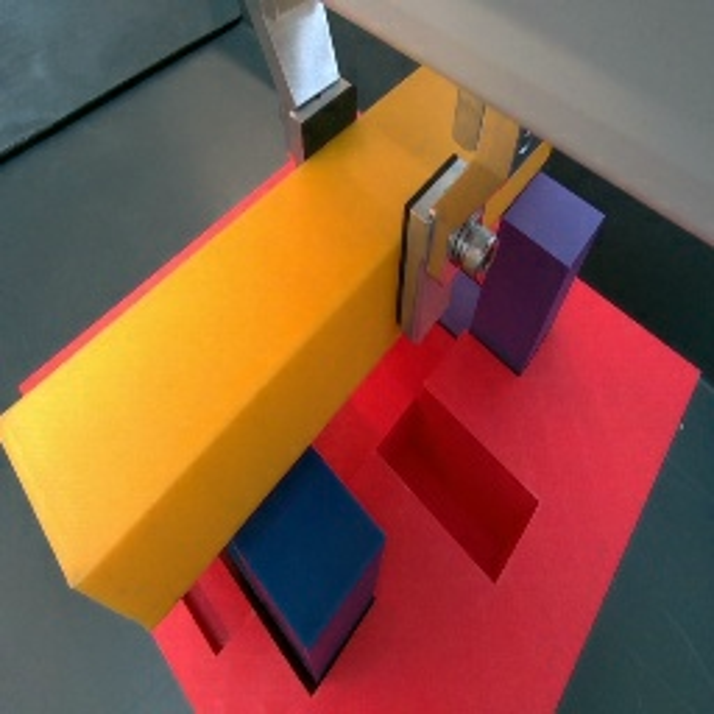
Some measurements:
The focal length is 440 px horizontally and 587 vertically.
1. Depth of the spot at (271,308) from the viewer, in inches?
Approximately 4.1 in.
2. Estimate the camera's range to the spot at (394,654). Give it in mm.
Approximately 154 mm.
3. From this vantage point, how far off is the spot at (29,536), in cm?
Approximately 22.3 cm.
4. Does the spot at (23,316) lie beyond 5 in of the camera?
Yes.
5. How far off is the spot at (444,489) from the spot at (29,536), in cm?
Approximately 21.7 cm.
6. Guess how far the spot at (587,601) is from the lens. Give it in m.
Approximately 0.162 m.
